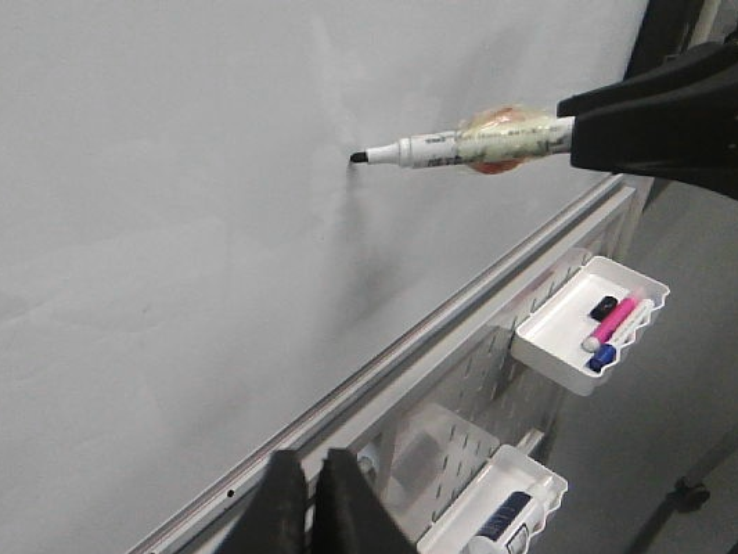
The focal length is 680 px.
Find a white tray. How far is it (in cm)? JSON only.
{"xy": [549, 340], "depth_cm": 63.2}
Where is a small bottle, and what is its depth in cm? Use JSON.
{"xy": [501, 539], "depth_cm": 67.7}
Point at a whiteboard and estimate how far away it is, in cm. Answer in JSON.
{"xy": [136, 259], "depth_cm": 23.2}
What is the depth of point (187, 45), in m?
0.215
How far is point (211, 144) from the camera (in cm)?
24.2
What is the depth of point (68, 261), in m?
0.211
